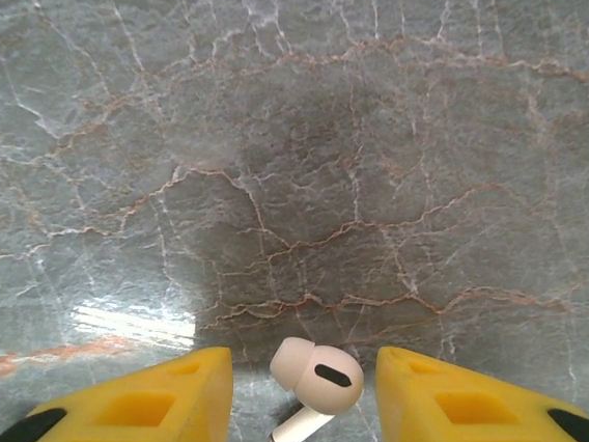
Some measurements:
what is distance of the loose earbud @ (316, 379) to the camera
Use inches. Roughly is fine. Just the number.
4
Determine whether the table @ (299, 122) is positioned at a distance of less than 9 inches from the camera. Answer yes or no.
yes
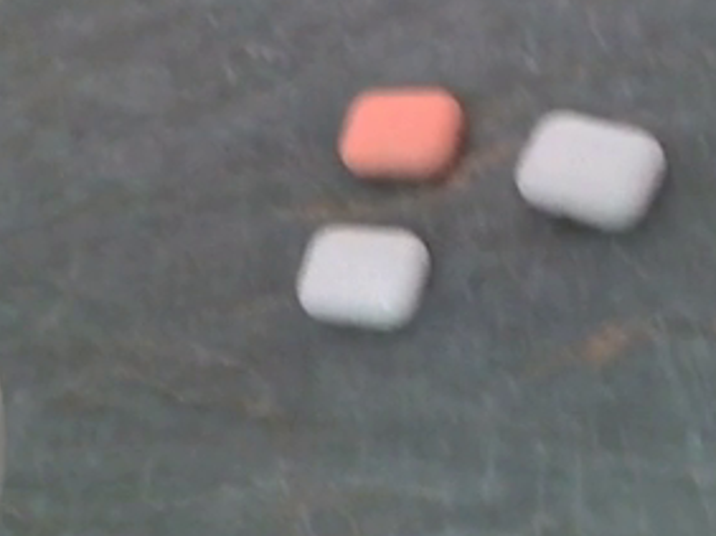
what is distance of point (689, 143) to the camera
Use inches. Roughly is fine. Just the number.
16
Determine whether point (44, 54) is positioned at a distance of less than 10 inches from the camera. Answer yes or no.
no
